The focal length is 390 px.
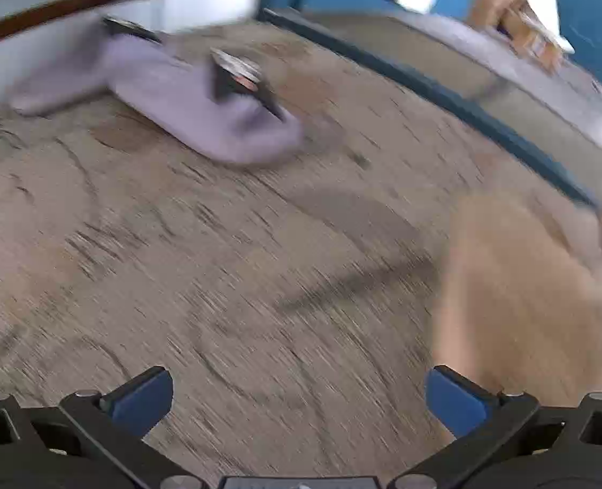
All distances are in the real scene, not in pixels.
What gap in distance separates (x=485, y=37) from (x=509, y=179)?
4.164ft

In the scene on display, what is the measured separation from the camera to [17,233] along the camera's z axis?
256 mm

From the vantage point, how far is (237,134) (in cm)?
33.2

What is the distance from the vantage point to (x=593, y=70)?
72.18 inches

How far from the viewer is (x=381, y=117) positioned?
18.94 inches

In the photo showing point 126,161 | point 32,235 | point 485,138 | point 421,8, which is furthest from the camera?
point 421,8

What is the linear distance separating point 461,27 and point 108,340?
1641 mm

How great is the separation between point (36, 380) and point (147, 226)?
141mm

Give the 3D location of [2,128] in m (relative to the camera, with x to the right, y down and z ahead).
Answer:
(-0.324, -0.135, 0.336)

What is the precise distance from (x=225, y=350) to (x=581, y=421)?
0.206 m

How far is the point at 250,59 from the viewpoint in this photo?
0.523 m

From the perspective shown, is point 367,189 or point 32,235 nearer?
point 32,235

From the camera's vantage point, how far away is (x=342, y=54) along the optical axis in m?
0.606

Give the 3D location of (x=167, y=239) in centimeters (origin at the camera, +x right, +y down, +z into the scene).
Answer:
(-9.8, -0.4, 28.4)

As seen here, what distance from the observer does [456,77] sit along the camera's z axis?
819 mm

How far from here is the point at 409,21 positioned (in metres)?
1.100

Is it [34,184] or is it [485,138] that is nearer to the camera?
[34,184]

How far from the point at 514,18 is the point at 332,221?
6.111 ft

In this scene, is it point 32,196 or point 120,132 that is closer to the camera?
point 32,196

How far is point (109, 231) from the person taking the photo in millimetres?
278

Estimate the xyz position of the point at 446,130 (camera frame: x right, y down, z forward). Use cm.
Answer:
(19.5, -15.6, 50.3)

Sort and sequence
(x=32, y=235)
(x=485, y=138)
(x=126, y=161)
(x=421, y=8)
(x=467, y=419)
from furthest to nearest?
(x=421, y=8)
(x=485, y=138)
(x=126, y=161)
(x=32, y=235)
(x=467, y=419)

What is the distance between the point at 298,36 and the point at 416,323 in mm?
554
